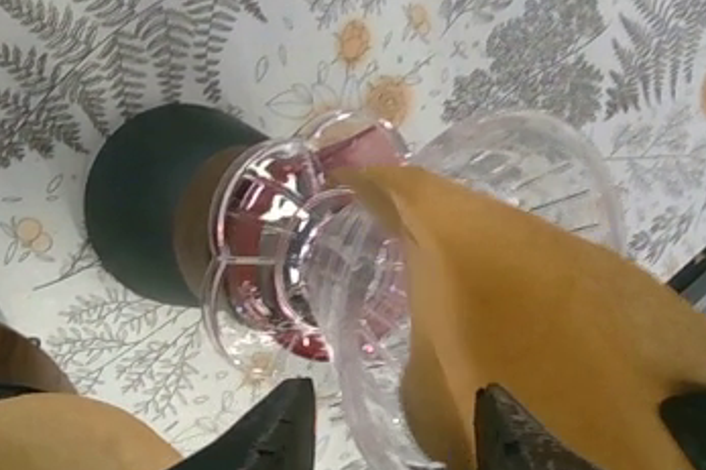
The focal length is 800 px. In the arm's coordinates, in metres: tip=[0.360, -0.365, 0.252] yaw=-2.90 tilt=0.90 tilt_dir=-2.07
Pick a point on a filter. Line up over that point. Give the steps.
Filter: at (542, 302)
Spot straight below the gripper: (23, 223)
Gap right in the picture ≈ 0.024 m
Gap up in the picture ≈ 0.017 m, after correcting for the viewing angle (in raw pixels, the point is below the landing spot)
Picture right, in the arm's axes = (cos(yaw), sin(yaw)) = (cos(-2.90), sin(-2.90)) = (-0.971, -0.239)
Picture up, in the arm's axes = (-sin(yaw), cos(yaw)) = (0.239, -0.971)
Move = gap right × picture right + gap up × picture up = 0.024 × (-0.971, -0.239) + 0.017 × (0.239, -0.971) = (-0.019, -0.022) m
Target = tip + move = (0.360, -0.365) + (-0.019, -0.022) = (0.341, -0.387) m
Distance to move = √((-0.019)² + (-0.022)²) = 0.029 m
Lined up before the move (within 0.02 m)? 0.029 ≥ 0.02, so no
